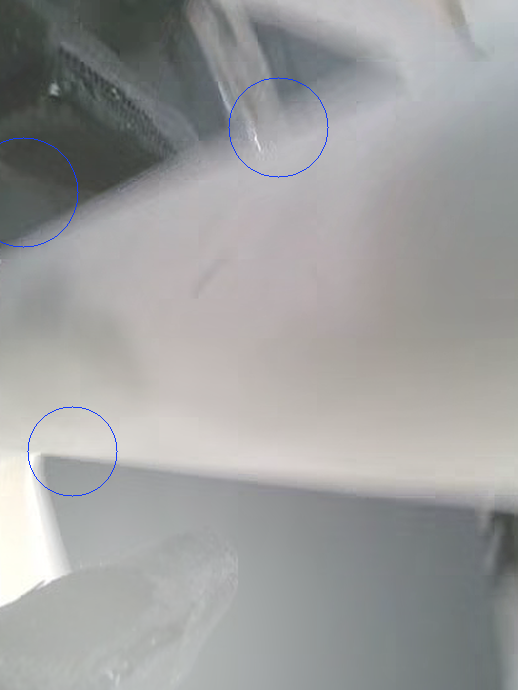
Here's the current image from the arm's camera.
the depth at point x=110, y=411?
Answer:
~0.071 m.
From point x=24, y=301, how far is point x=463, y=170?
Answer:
~0.063 m.
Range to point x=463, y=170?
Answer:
~0.052 m.
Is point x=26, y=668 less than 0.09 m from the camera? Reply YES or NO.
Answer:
YES.
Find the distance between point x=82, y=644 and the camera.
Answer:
~0.066 m.
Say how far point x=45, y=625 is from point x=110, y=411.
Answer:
~0.031 m.
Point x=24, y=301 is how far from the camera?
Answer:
~0.075 m.
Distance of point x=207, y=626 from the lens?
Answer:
~0.082 m.
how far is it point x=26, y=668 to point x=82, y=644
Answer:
~0.007 m.
